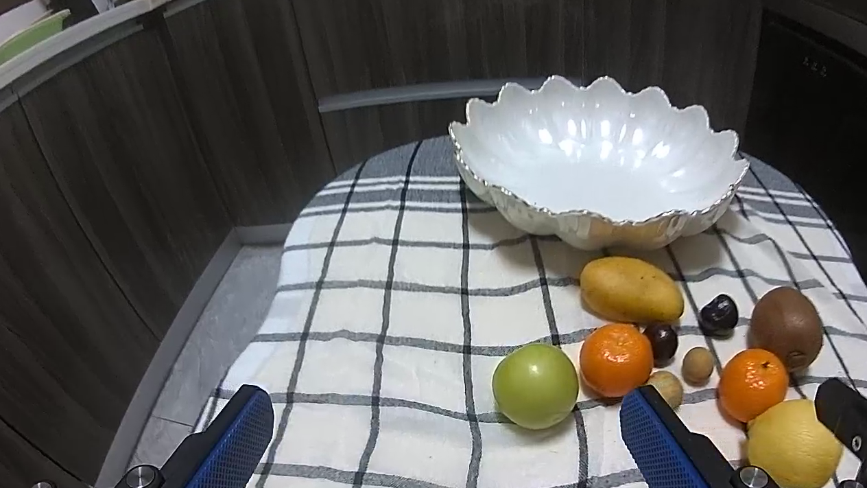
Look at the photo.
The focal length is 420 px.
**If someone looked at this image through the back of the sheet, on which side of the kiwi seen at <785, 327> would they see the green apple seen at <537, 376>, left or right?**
Right.

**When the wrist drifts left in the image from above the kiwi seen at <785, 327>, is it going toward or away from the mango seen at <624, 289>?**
Toward.

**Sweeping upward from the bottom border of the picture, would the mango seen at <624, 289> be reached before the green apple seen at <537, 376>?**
No.

